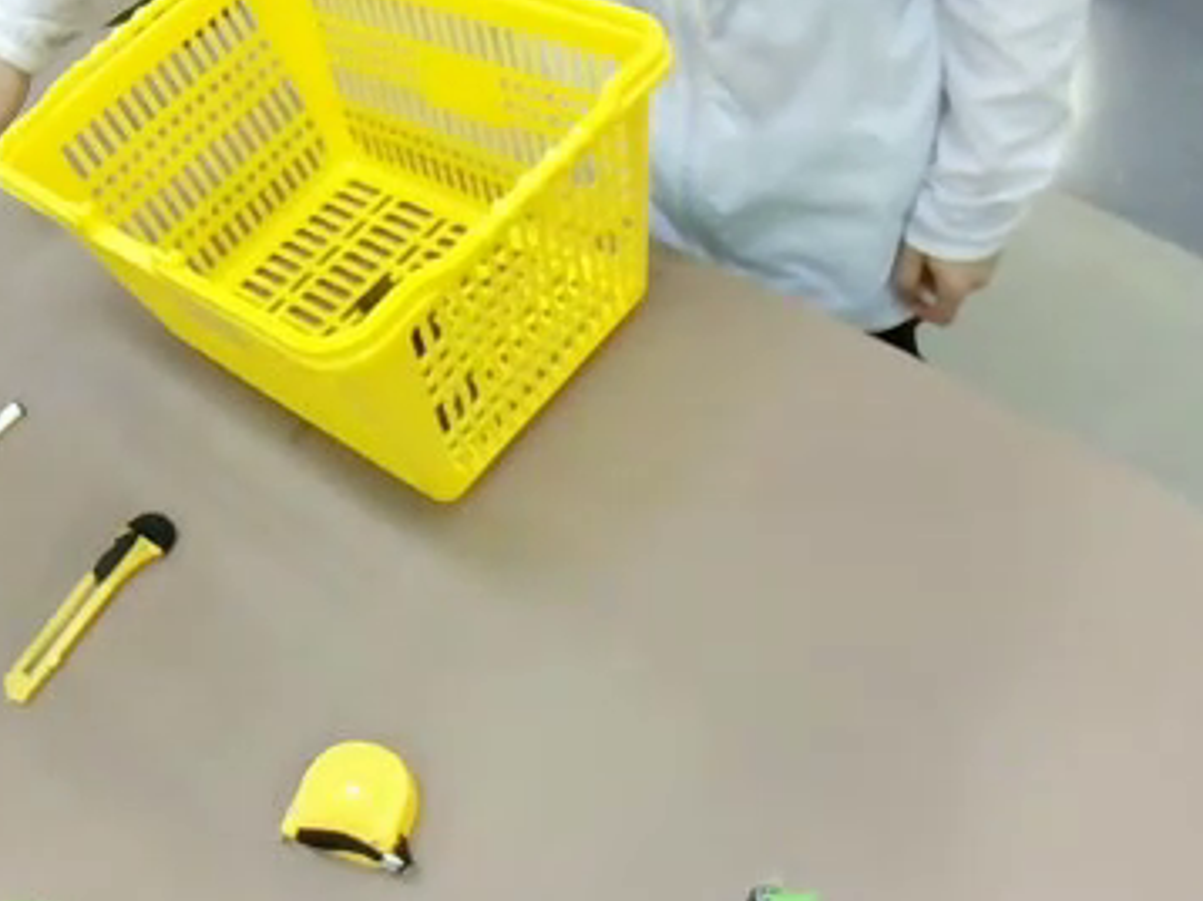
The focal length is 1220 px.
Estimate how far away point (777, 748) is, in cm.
56.4
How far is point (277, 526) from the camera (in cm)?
72.2
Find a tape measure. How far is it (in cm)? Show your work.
Pixel: (354, 808)
Edge pixels: (301, 783), (419, 821)
Apparent span = sqrt((419 - 301)**2 + (821 - 783)**2) = 124 px
Physical span ~ 6.2 cm
Distance from the camera = focal length * physical span / apparent span = 1220 * 6.2 / 124 = 61.0 cm
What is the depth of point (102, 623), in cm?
72.3
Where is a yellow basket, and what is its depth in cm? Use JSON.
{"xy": [505, 344], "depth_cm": 61.7}
